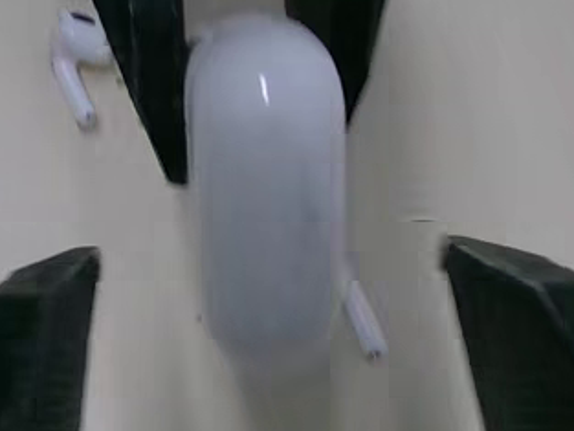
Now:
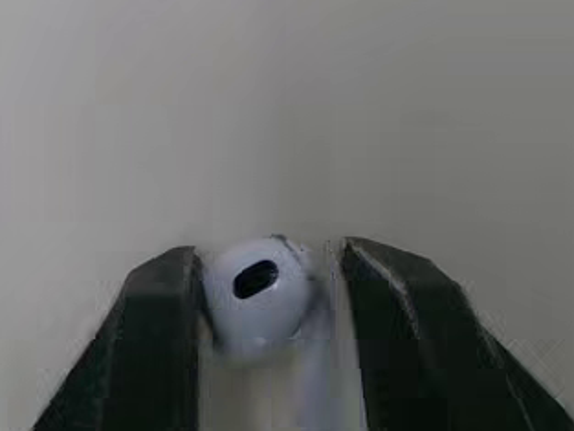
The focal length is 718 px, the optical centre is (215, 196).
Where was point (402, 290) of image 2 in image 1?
on the gripper
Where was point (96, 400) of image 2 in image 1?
on the gripper
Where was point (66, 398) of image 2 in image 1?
on the gripper
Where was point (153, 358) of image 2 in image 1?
on the gripper
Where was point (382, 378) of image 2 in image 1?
on the gripper
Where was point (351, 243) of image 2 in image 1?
on the gripper
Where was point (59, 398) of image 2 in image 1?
on the gripper
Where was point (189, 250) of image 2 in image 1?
on the gripper
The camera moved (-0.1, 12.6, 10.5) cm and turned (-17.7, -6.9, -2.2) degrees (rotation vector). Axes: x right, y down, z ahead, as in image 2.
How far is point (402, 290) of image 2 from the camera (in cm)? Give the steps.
Match in image 1: it moves with the camera, so can't triangulate
Depth by eye ≈ 7.8 cm
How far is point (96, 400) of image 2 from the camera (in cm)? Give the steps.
Match in image 1: it moves with the camera, so can't triangulate
Depth by eye ≈ 6.9 cm
